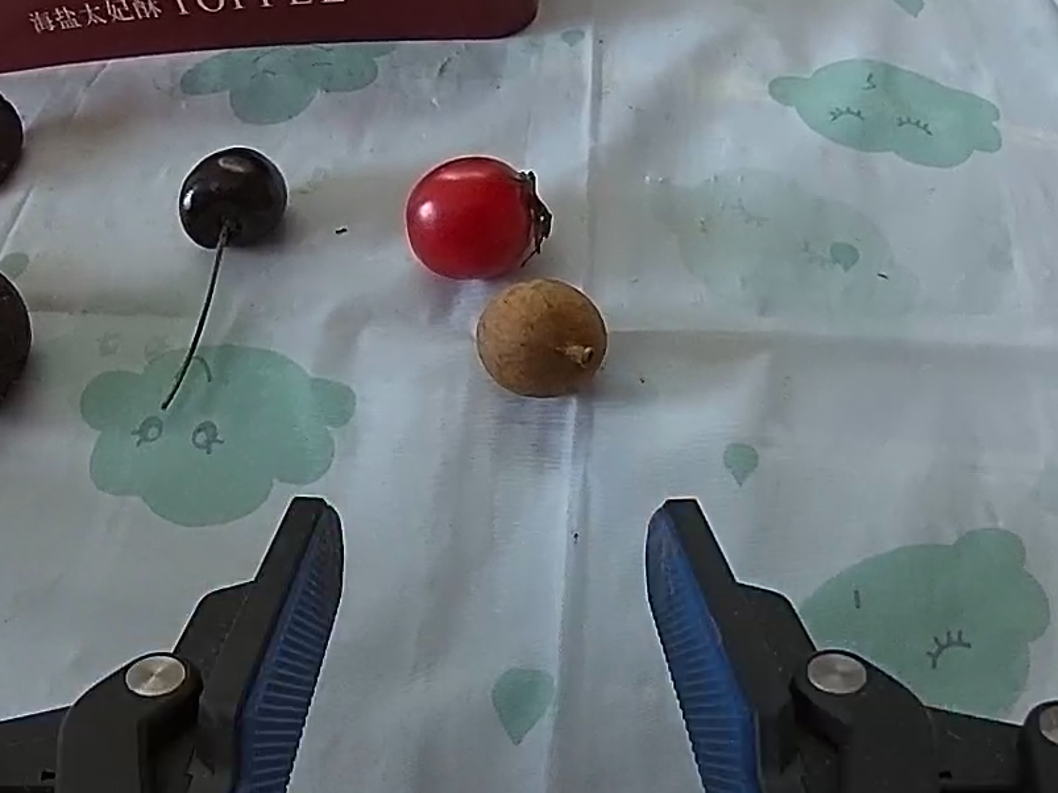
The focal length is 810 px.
### If the arm adds an item to the left end of the row formed by the small red tomato at (x=467, y=215) and the dark cherry at (x=231, y=199), which one does it go next to, the small red tomato at (x=467, y=215) or the dark cherry at (x=231, y=199)?
The dark cherry

### Rotating the picture 90 degrees counterclockwise, which would sit farther left, the dark cherry at (x=231, y=199) or the brown longan?
The dark cherry

### Treated as a south-up map, would the brown longan lie to the north of the dark cherry at (x=231, y=199)?
Yes

